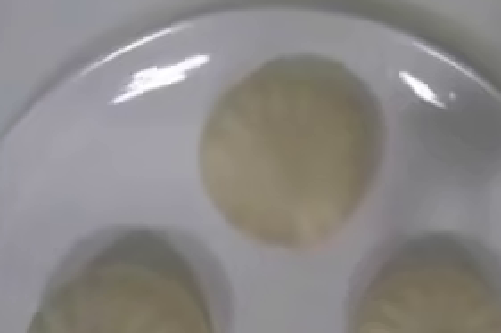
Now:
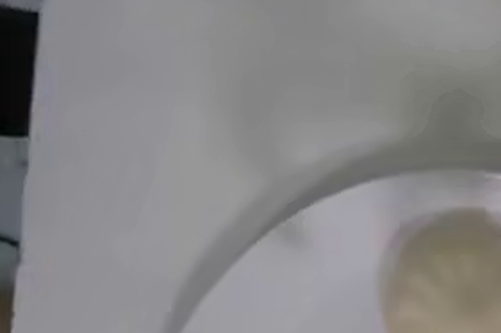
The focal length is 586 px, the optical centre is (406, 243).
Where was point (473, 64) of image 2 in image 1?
out of view
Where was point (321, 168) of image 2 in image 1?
[148, 22]
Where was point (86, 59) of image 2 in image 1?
out of view
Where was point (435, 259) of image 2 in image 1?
[267, 113]
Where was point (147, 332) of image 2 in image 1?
out of view
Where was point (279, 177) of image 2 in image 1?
[101, 32]
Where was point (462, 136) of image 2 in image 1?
out of view
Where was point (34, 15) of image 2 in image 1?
out of view
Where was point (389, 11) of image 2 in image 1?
out of view
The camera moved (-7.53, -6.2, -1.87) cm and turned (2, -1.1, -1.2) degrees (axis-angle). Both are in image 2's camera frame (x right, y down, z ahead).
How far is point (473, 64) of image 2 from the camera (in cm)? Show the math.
In image 1: out of view, so can't triangulate
Depth ~ 32.1 cm
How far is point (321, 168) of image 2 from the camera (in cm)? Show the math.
In image 1: (148, 22)
Lens distortion: small
Corrected for the turn = (148, 22) rotated by (-2, 1.1, 1.2) degrees = (169, 42)
Parallax in x = 169 - 321 = -152 px
Pixels from centre = 169 - 406 = -237 px
Depth = (focal length * move right - pixels from centre * move ahead) / parallax = (586 * (-7.53) - (-237) * (-1.87)) / (-152) = (-4412.58 - 443.19) / (-152) = -4855.77 / (-152) = 31.9 cm
